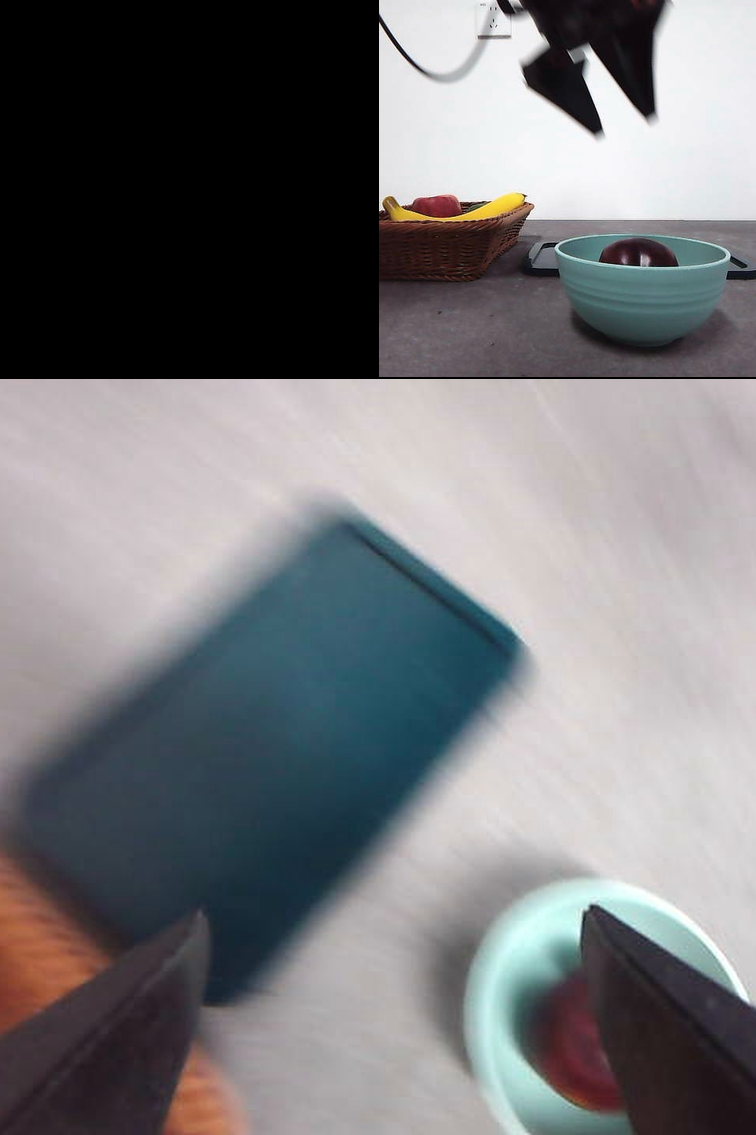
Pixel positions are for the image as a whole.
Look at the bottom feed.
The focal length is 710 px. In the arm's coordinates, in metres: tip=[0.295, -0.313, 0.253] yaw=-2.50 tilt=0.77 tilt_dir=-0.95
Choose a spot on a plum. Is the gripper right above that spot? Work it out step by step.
Plum: at (587, 1048)
Spot straight below the gripper: (390, 1021)
Gap right in the picture ~ 0.079 m
Gap up in the picture ~ -0.013 m
Picture right, in the arm's axes = (cos(yaw), sin(yaw)) = (cos(-2.50), sin(-2.50)) = (-0.801, -0.598)
Picture up, in the arm's axes = (-sin(yaw), cos(yaw)) = (0.598, -0.801)
Move = gap right * picture right + gap up * picture up = 0.079 * (-0.801, -0.598) + (-0.013) * (0.598, -0.801) = (-0.071, -0.037) m
Goal = tip + move = (0.295, -0.313) + (-0.071, -0.037) = (0.224, -0.350) m
Length of the move = sqrt((-0.071)**2 + (-0.037)**2) = 0.080 m
Lined up (within 0.02 m)? 0.080 >= 0.02, so no
